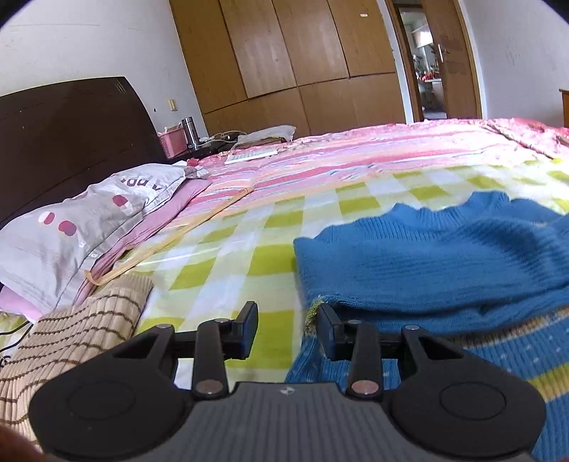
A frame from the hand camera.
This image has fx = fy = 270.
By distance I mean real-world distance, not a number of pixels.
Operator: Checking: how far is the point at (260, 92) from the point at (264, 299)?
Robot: ~2.135 metres.
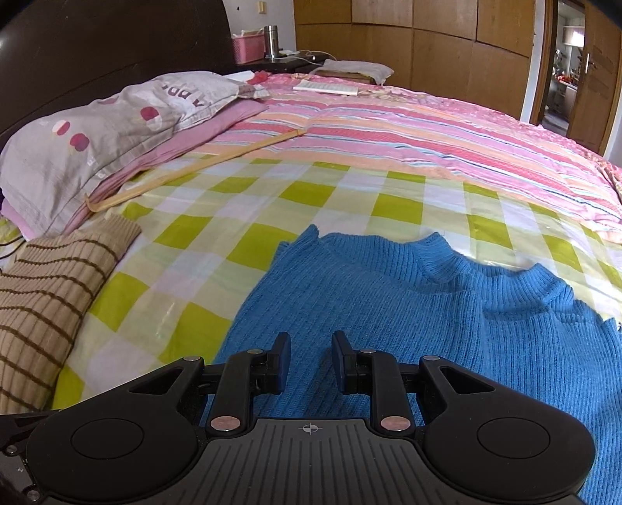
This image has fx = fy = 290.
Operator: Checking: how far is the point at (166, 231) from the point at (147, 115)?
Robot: ~0.321 metres.
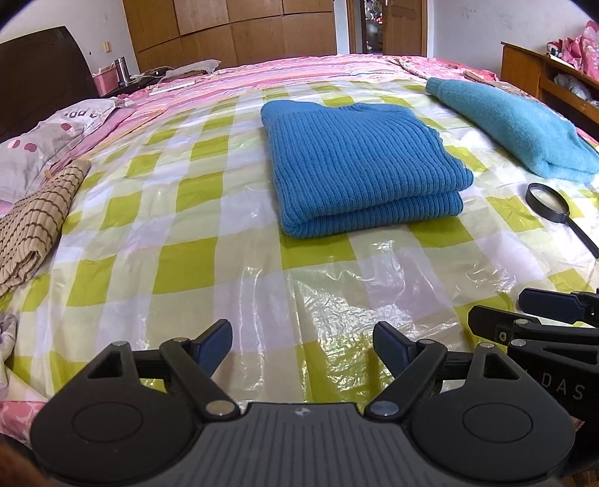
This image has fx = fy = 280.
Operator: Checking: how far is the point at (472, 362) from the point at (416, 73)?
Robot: ~0.921 metres.
